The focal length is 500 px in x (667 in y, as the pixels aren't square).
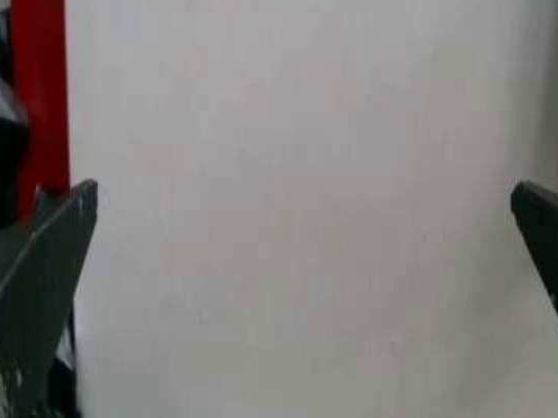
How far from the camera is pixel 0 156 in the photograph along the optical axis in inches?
24.45

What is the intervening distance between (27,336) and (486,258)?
1.351 ft

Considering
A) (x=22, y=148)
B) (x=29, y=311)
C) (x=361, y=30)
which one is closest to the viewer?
(x=29, y=311)

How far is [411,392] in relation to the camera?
0.474 m

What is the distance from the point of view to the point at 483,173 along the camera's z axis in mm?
424

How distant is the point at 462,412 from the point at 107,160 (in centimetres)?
37.8

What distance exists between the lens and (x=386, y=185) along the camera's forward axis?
1.446 ft

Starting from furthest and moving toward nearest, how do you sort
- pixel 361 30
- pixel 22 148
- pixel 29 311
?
pixel 22 148 → pixel 361 30 → pixel 29 311

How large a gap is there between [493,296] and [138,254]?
1.087 ft

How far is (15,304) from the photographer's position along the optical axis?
0.288ft

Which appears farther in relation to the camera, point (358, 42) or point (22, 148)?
point (22, 148)

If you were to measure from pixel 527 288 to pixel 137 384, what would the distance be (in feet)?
1.257

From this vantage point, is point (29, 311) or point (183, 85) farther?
point (183, 85)

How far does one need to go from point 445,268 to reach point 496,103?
113 millimetres

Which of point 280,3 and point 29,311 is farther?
point 280,3

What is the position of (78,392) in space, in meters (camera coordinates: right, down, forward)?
(-0.220, 0.151, 0.546)

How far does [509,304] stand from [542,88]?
0.456 feet

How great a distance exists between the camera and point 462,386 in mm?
463

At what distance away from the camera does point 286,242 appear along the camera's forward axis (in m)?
0.468

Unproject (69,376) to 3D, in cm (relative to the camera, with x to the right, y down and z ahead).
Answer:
(-22.2, 13.3, 52.7)

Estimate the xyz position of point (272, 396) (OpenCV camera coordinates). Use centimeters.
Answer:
(-0.7, 13.9, 50.2)

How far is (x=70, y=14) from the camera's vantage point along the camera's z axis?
0.464 m

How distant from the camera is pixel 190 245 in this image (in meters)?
0.487
